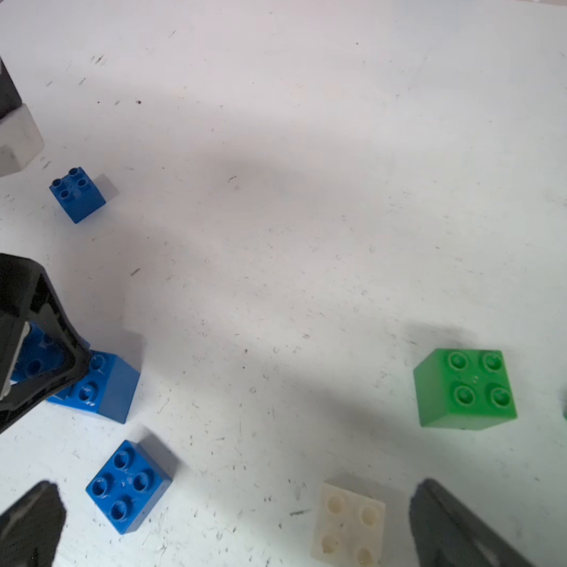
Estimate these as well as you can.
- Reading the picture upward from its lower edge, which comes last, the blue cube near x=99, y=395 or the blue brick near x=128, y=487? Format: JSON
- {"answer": "the blue cube"}
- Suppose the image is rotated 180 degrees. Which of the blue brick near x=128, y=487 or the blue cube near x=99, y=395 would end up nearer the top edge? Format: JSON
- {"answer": "the blue brick"}
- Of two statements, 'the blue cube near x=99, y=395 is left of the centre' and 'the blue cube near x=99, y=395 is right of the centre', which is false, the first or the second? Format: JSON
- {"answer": "the second"}
